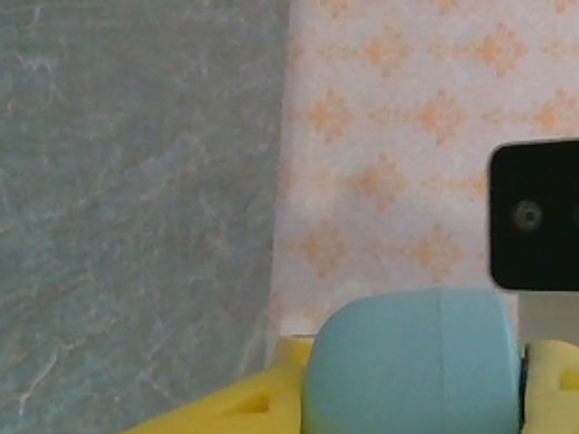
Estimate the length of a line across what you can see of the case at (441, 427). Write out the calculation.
Real span ≈ 2.2 cm
Endpoints: (303, 427), (519, 427)
Apparent span = 519 − 303 = 216 px
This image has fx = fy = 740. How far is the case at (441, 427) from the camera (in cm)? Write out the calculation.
Distance from the camera = focal length × real span / apparent span = 740 × 2.2 / 216 = 7.5 cm
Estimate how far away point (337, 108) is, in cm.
81.5
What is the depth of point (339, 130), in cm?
81.1
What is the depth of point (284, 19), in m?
0.78
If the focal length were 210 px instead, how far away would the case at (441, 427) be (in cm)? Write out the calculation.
Distance from the camera = focal length × real span / apparent span = 210 × 2.2 / 216 = 2.1 cm
